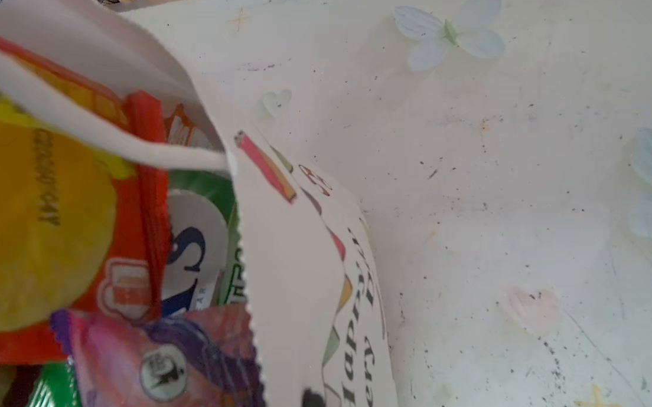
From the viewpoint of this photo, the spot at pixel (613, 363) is 28.5 cm away.
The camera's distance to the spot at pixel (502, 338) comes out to 30.5 cm.
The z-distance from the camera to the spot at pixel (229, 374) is 9.9 cm.
